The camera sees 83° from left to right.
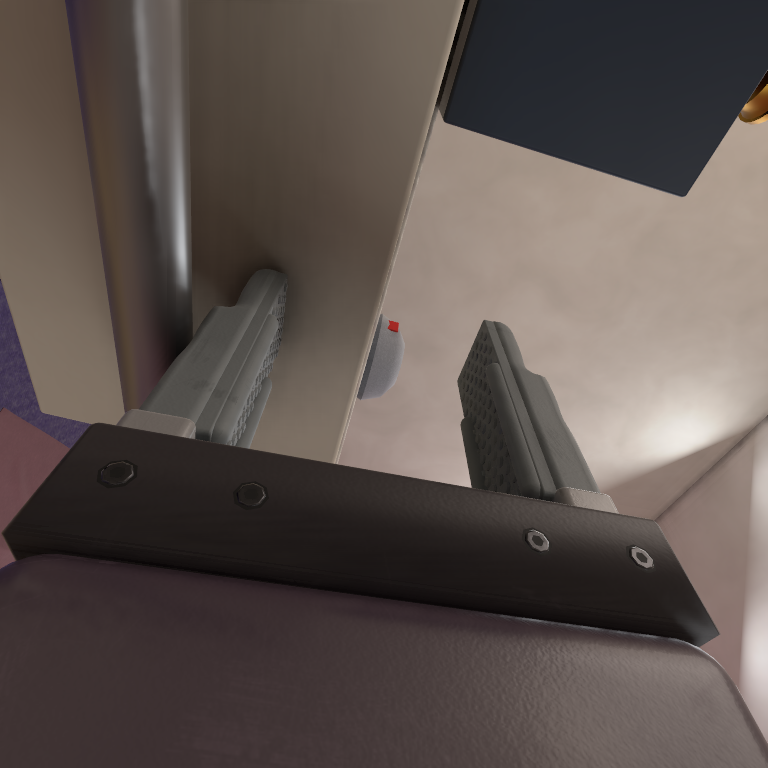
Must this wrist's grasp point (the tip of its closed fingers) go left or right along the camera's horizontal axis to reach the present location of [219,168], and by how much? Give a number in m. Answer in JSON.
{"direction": "left", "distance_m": 0.045}

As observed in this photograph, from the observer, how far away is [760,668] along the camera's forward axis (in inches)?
80.12

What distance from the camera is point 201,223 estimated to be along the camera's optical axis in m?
0.13

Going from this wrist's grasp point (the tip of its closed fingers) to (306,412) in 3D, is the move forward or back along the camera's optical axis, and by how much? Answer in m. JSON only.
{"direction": "forward", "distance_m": 0.023}

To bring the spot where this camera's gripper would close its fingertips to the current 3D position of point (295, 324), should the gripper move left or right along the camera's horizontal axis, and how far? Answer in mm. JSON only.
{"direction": "left", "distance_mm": 30}

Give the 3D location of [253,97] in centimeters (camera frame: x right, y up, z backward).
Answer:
(-3.4, 7.5, -11.2)

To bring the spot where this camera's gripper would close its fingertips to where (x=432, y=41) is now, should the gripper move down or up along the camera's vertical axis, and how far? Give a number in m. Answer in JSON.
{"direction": "up", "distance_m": 0.063}

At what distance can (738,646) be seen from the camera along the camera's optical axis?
2.16 metres

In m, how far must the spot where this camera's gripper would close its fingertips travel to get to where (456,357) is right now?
2.11

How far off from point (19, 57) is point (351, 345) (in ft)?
0.38

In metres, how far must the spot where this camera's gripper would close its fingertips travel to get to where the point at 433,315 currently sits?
1.98

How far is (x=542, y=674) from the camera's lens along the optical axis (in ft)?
0.16

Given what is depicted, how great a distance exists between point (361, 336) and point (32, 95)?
112mm

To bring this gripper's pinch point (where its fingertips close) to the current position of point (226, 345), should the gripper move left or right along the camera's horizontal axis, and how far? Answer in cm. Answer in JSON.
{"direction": "left", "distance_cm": 3.5}

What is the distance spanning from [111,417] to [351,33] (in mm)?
169

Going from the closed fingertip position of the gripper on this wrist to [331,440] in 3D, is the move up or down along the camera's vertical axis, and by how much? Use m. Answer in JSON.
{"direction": "down", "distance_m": 0.043}

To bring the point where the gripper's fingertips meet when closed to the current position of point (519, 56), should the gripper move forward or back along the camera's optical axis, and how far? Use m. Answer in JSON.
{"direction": "forward", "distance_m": 0.036}

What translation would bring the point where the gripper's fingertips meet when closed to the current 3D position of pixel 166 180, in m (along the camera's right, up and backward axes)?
(-0.040, 0.020, 0.070)

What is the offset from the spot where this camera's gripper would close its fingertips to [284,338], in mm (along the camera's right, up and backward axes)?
(-34, -2, -2)

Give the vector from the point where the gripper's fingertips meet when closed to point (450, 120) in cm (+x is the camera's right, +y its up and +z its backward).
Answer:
(3.3, 10.7, -5.3)
